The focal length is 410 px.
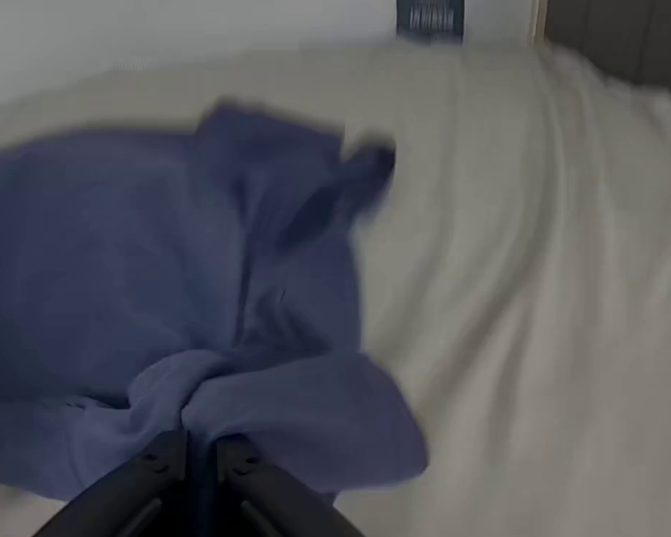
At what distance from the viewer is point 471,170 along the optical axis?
0.359 m

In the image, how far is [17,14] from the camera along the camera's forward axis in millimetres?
589

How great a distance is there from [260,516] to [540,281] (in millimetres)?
253

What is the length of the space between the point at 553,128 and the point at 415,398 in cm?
36.3

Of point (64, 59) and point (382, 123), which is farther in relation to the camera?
point (64, 59)

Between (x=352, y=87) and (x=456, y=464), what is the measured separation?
0.434 m

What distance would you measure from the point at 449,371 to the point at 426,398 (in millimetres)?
21

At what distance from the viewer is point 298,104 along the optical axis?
447 mm

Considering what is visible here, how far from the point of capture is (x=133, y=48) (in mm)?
734

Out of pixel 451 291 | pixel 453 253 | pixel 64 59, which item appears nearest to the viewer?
pixel 451 291

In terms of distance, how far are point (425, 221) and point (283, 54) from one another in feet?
1.403

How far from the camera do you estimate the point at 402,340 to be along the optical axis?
239 millimetres

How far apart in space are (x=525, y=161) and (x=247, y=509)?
0.389 meters

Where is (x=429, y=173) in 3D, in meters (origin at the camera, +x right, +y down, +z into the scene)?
(0.084, -0.081, 0.355)

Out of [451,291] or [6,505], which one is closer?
[6,505]

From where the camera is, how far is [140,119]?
0.426 m

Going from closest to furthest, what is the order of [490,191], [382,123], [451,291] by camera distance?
[451,291]
[490,191]
[382,123]

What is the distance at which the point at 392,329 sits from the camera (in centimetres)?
24.4

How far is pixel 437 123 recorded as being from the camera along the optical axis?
1.381 feet

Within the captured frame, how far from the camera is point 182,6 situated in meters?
0.716

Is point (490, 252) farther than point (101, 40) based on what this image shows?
No

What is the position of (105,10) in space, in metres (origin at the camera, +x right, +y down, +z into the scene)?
(-0.450, -0.563, 0.665)

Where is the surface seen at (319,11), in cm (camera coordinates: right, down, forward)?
(-0.1, -56.1, 80.7)
